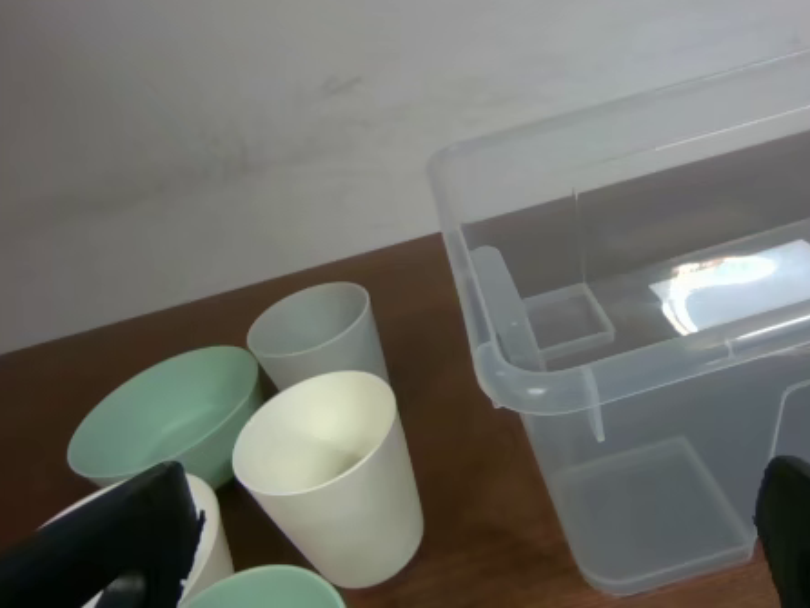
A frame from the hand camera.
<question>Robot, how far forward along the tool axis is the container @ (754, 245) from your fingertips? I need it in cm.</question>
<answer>35.1cm</answer>
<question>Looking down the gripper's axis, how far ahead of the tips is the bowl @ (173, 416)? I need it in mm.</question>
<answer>276mm</answer>
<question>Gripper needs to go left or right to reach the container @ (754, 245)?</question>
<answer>right</answer>
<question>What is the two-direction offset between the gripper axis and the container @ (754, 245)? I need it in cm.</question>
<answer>right: 20.9cm / down: 10.3cm</answer>
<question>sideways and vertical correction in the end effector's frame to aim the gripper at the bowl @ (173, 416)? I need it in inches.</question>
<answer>left: 9.1in / down: 8.2in</answer>
